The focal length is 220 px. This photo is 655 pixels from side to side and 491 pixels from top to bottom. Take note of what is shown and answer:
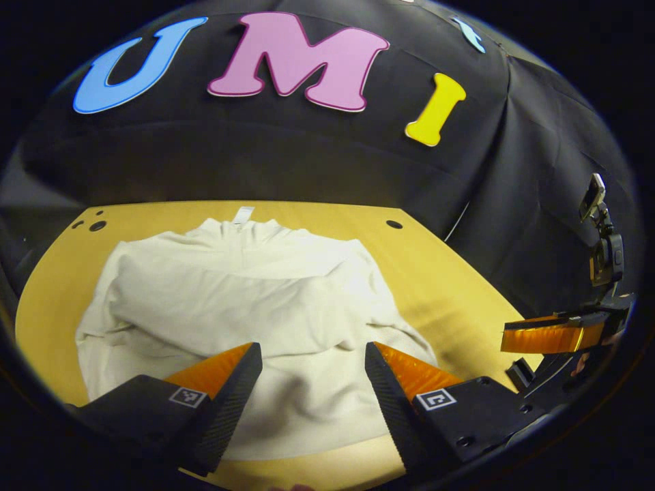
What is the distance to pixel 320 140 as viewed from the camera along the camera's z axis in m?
0.488

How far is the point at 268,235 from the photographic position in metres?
0.418

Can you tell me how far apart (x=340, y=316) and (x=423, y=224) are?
0.768m

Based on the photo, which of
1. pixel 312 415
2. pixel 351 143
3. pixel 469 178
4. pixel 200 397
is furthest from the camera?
pixel 469 178

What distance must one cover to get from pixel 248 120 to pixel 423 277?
552 mm

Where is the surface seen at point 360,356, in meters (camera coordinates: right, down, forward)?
(0.040, 0.147, 0.225)

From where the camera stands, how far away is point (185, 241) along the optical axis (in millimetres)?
341

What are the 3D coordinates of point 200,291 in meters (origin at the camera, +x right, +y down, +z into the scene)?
(-0.170, 0.070, 0.251)

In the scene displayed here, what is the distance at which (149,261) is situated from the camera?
0.898ft

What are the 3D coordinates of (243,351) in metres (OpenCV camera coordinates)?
(-0.052, 0.076, 0.115)

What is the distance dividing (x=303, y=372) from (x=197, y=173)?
21.06 inches

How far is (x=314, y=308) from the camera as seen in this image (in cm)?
24.4

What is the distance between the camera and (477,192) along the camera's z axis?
0.711 m

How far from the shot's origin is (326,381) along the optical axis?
187 mm

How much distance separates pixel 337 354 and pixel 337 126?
539 millimetres

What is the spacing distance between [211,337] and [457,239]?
920 millimetres

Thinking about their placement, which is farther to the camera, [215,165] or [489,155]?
[489,155]

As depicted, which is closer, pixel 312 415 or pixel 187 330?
pixel 312 415

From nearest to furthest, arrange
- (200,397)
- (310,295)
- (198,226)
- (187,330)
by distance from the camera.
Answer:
1. (200,397)
2. (187,330)
3. (310,295)
4. (198,226)

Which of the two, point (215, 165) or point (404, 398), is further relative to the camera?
point (215, 165)

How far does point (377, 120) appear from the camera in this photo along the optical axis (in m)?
0.485

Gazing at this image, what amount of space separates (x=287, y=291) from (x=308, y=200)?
41.4cm

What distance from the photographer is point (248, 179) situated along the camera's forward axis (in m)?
0.512
